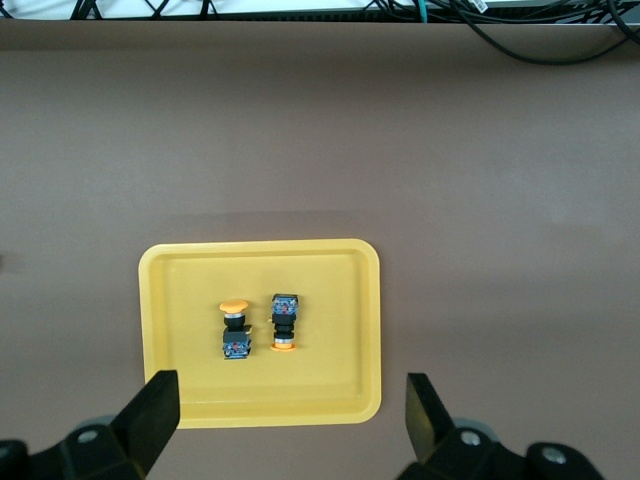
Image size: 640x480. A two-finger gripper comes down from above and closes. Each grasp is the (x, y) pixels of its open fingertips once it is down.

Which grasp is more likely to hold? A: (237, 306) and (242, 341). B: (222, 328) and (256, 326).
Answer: B

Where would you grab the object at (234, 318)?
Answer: [[219, 328], [258, 325]]

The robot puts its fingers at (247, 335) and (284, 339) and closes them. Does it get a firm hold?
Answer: No

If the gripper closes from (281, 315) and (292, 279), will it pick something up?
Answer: No

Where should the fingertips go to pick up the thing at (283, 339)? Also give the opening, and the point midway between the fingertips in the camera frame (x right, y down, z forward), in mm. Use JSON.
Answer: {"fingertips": [[266, 319], [304, 320]], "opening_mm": 54, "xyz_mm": [-54, 113, 560]}

